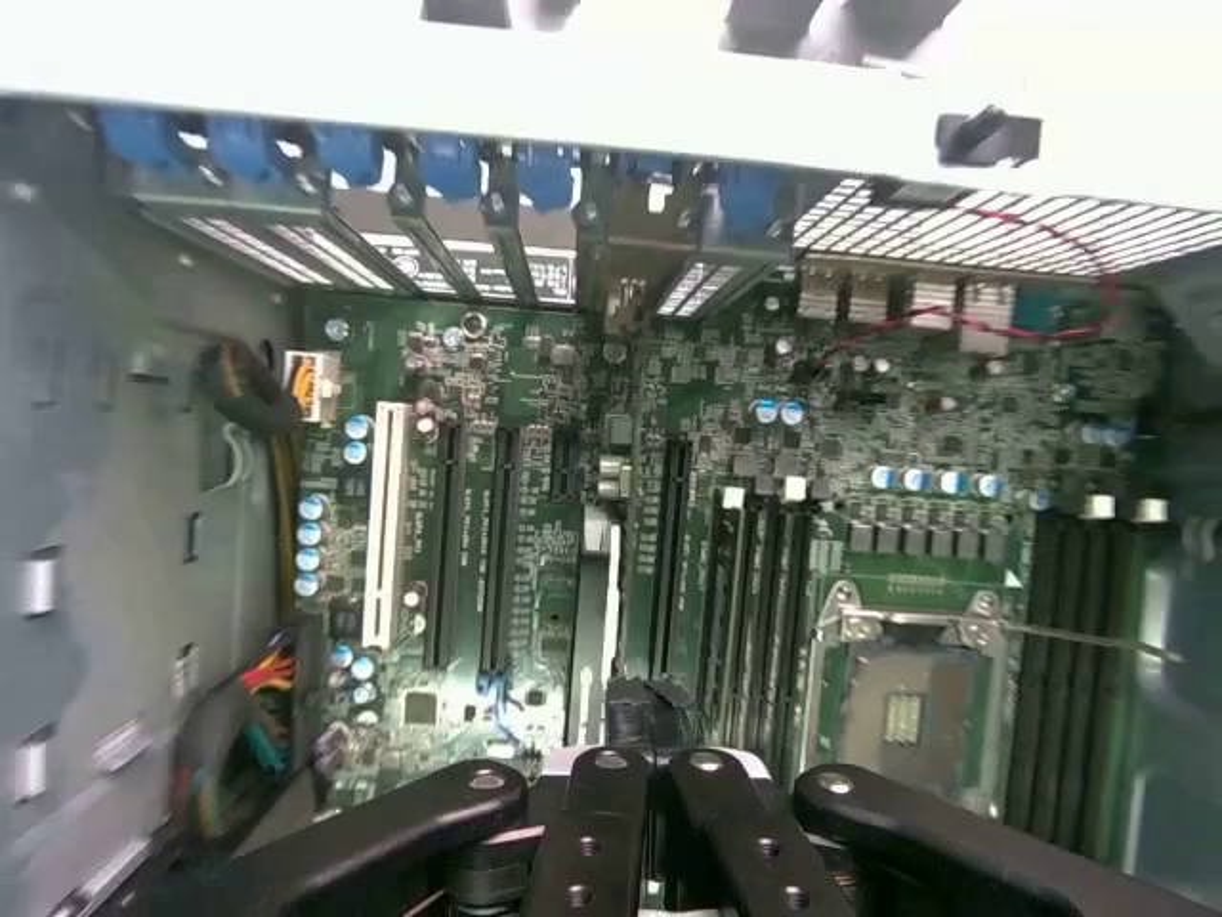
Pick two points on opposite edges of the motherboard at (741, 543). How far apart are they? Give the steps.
True size ≈ 27.2 cm
Edges: (299, 540), (1032, 546)
Size in pixels = √((1032 - 299)² + (546 - 540)²) = 733 px
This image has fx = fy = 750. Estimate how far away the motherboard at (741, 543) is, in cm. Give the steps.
Distance = focal length × true size / size in pixels = 750 × 27.2 / 733 = 27.8 cm
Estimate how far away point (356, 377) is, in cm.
27.0
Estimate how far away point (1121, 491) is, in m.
0.283
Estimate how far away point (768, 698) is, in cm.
28.2
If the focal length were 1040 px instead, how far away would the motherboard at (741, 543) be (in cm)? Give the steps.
Distance = focal length × true size / size in pixels = 1040 × 27.2 / 733 = 38.6 cm
